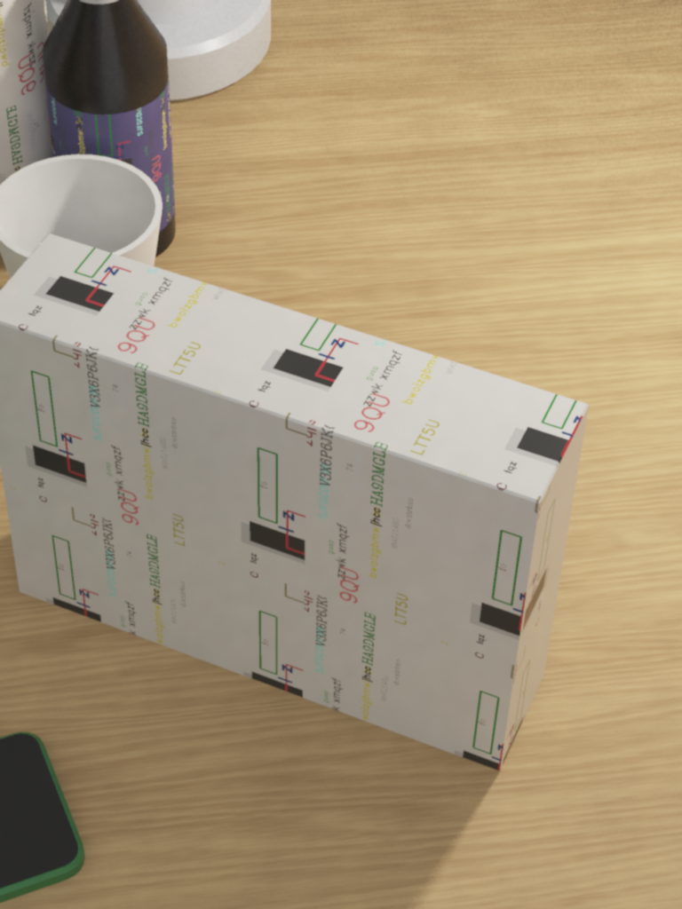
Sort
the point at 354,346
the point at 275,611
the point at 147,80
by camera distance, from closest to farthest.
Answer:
the point at 354,346 < the point at 275,611 < the point at 147,80

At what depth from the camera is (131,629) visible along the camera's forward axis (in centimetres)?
81.0

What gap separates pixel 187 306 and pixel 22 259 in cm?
17.5

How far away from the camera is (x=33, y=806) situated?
2.442 feet

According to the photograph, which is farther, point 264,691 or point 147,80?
point 147,80

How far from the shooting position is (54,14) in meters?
1.066

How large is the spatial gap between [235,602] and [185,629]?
3.8cm

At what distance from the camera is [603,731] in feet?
2.576

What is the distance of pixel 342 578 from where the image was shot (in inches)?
28.61

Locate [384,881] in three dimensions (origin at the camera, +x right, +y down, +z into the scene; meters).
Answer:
(0.017, 0.163, 0.735)

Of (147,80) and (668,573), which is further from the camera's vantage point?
(147,80)

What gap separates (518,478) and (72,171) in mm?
347

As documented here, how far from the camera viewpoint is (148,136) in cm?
92.4

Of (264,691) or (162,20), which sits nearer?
(264,691)

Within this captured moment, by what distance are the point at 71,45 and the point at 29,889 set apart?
1.277ft

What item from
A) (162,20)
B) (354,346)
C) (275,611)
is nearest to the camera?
(354,346)

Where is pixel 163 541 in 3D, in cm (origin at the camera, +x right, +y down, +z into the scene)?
(-7.0, 3.4, 75.8)

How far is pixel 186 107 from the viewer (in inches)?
41.98

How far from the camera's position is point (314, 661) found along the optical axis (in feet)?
2.530

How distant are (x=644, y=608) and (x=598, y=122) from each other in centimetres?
34.5

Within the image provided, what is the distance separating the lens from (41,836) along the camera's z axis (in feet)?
2.412

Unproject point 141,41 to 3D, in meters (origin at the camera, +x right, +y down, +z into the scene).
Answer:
(-0.092, -0.192, 0.896)

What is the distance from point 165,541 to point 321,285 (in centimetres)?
24.9
